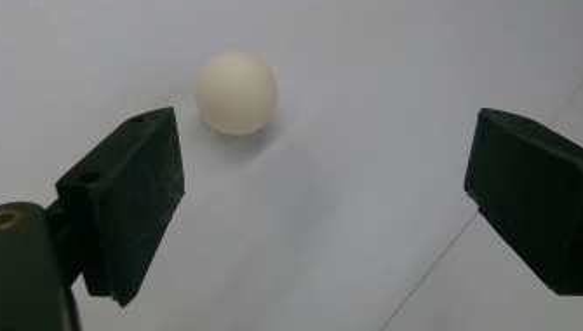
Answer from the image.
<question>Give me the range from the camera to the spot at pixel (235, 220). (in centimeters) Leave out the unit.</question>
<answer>17.5</answer>
